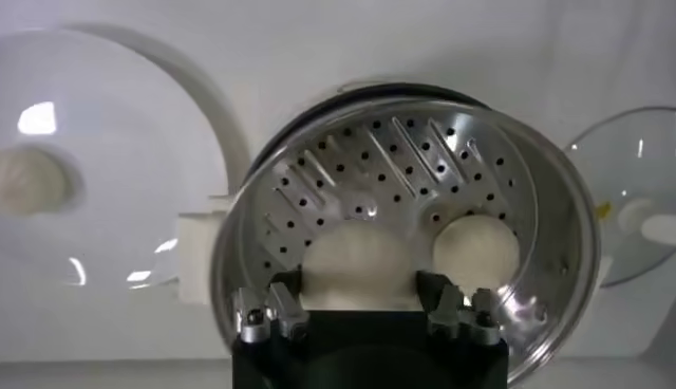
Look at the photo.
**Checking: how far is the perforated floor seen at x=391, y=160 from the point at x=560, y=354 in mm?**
577 mm.

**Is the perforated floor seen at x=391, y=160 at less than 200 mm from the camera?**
No.

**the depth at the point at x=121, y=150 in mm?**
415 mm.

